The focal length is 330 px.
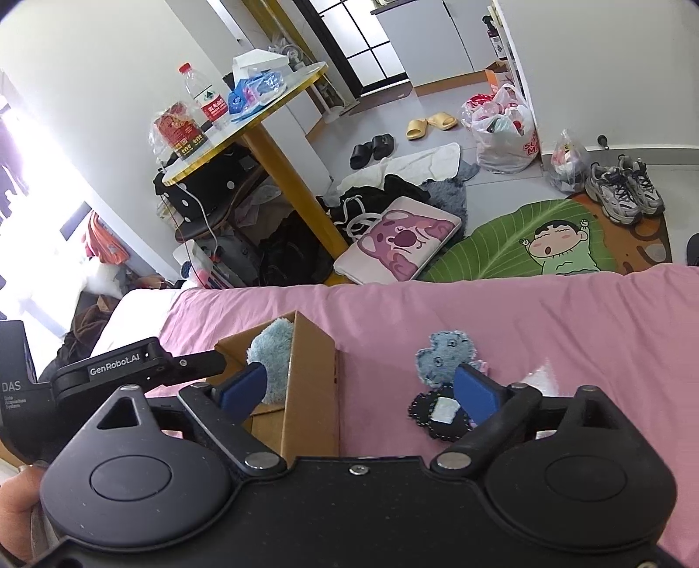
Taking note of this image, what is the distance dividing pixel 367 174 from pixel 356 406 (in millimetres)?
1420

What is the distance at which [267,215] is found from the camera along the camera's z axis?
1.508 m

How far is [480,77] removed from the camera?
177.2 cm

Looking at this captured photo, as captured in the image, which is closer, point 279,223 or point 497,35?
point 497,35

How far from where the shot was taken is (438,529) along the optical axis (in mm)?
39

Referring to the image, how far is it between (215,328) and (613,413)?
2.076ft

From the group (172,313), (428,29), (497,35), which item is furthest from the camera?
(428,29)

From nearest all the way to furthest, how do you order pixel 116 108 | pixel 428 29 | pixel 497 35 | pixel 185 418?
pixel 185 418 → pixel 497 35 → pixel 116 108 → pixel 428 29

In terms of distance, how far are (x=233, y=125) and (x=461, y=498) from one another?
2.626 feet

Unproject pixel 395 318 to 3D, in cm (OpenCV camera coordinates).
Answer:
(4.5, 3.5, 40.1)

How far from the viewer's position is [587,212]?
0.844 meters

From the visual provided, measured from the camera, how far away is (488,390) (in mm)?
99

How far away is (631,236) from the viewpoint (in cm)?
71.4

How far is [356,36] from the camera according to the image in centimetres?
216.1

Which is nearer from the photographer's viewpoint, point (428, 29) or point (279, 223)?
point (279, 223)

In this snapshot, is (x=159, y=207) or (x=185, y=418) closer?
(x=185, y=418)

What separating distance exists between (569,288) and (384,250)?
29.80 inches

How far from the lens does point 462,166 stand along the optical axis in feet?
4.203

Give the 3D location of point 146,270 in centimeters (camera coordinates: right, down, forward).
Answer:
(-139.4, -12.4, 180.7)

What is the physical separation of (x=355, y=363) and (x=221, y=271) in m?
1.132

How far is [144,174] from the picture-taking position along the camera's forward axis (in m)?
1.220

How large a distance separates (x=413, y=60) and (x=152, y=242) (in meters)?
1.992

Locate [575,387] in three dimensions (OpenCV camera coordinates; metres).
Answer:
(0.203, 0.092, 0.247)
